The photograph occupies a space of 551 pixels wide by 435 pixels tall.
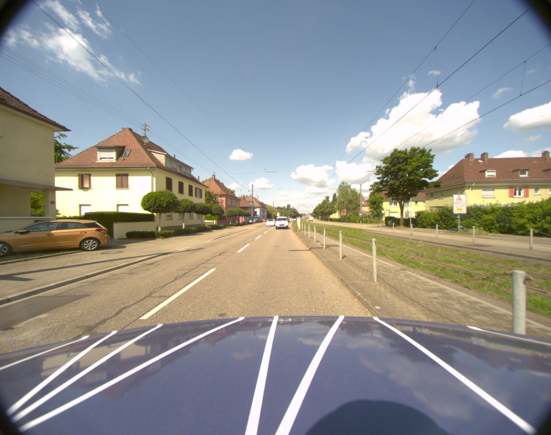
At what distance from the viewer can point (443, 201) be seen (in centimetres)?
3168

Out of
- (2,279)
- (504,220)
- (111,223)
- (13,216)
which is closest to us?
(2,279)

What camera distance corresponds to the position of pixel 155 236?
14.9 metres

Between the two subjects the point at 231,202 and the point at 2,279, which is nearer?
the point at 2,279

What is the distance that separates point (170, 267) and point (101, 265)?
8.20ft

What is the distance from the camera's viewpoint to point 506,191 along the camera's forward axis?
2722 centimetres

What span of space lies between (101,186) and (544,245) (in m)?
36.2

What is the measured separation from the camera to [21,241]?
783 centimetres

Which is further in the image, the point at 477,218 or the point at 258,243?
the point at 477,218

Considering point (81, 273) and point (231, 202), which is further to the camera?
point (231, 202)

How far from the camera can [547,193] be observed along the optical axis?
26887 millimetres

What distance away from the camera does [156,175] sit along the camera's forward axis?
19.7 m

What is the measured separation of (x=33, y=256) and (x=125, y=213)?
7.76m

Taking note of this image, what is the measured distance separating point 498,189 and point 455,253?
29.5 metres

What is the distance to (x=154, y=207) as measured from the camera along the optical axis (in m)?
15.3

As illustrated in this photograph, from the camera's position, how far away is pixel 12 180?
9.10 m

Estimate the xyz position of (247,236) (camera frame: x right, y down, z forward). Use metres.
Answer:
(-2.83, 1.60, 18.55)

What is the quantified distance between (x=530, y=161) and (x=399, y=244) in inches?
1498

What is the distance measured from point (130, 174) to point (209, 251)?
15413 millimetres

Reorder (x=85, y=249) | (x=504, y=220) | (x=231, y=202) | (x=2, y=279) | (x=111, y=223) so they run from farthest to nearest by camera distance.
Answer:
(x=231, y=202)
(x=504, y=220)
(x=111, y=223)
(x=85, y=249)
(x=2, y=279)

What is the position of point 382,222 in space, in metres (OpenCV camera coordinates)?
(26.17, 0.60, 47.89)

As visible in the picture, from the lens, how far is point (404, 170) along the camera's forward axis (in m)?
25.7

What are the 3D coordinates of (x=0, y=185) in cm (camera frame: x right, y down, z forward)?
(-1217, -152, 851)
